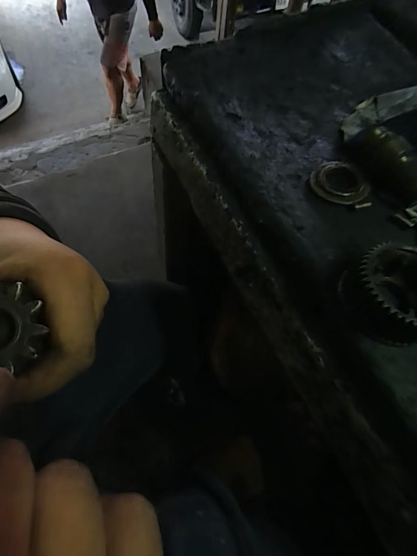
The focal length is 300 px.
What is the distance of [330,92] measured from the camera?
341mm

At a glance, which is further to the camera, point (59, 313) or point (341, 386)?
point (341, 386)

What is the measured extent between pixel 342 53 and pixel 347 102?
0.08 metres

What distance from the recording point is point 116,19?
6.609 feet

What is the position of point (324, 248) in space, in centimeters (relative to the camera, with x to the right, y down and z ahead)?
(8.7, -2.3, 24.2)

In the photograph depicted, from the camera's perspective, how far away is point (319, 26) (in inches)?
15.02

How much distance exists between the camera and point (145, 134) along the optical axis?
1866 mm

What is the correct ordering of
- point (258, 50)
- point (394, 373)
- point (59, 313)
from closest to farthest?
point (59, 313) → point (394, 373) → point (258, 50)

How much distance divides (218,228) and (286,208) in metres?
0.07

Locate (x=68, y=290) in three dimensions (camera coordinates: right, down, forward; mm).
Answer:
(-59, 5, 119)

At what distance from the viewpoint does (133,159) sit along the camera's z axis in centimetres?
140.3

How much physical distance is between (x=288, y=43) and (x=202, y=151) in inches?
7.26

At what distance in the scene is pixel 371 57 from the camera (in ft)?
1.18

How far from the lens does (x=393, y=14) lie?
1.288 feet

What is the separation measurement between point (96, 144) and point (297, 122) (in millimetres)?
1825

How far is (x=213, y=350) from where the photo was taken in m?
0.75

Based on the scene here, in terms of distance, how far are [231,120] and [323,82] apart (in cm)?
11.9

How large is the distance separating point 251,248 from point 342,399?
0.14 meters

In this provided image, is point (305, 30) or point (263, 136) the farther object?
point (305, 30)

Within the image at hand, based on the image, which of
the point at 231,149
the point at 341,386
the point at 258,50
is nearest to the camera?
the point at 341,386

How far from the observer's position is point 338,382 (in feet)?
0.72

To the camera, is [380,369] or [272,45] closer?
[380,369]

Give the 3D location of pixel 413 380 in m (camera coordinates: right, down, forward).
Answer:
(0.125, 0.064, 0.198)
